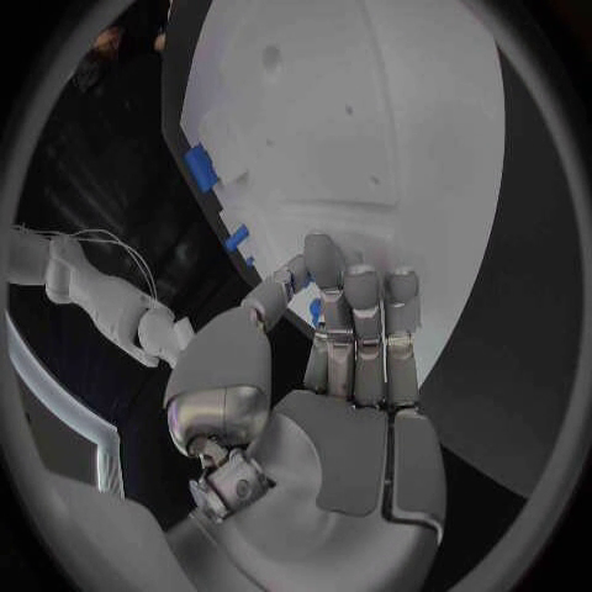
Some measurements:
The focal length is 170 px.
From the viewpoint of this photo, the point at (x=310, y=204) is 5 inches away.
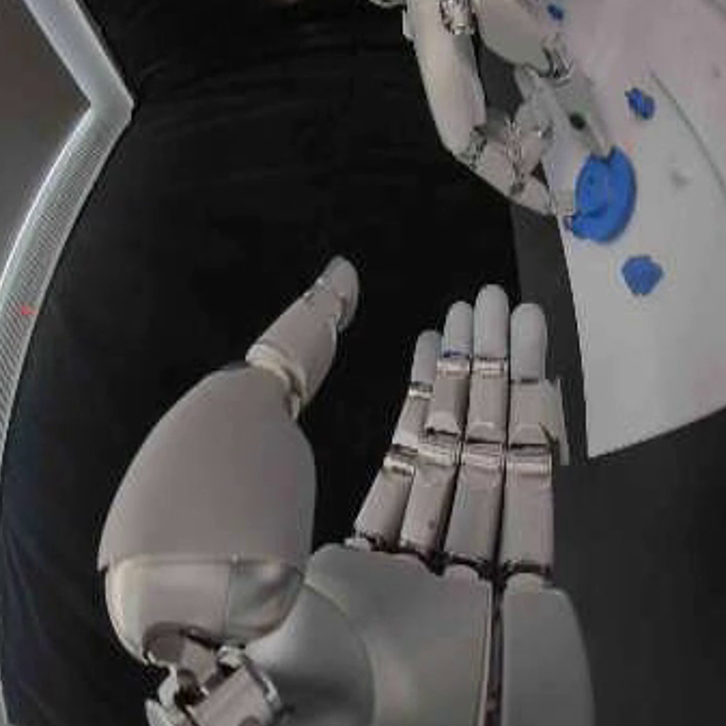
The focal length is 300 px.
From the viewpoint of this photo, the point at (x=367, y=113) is 39 inches away.
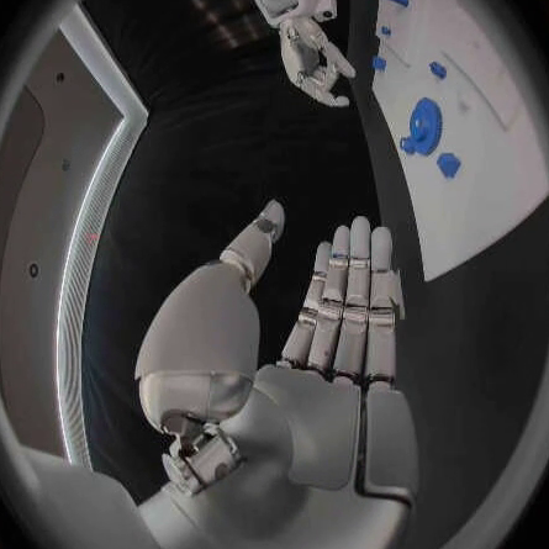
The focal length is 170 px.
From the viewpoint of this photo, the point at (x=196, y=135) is 37 inches away.
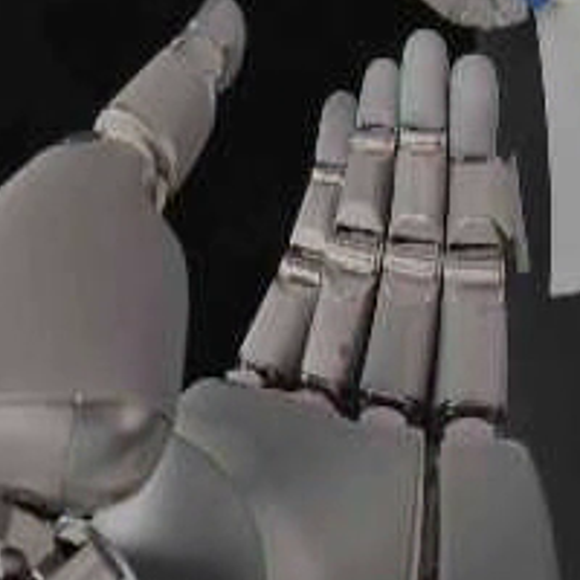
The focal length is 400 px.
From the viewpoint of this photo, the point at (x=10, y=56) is 25 inches away.
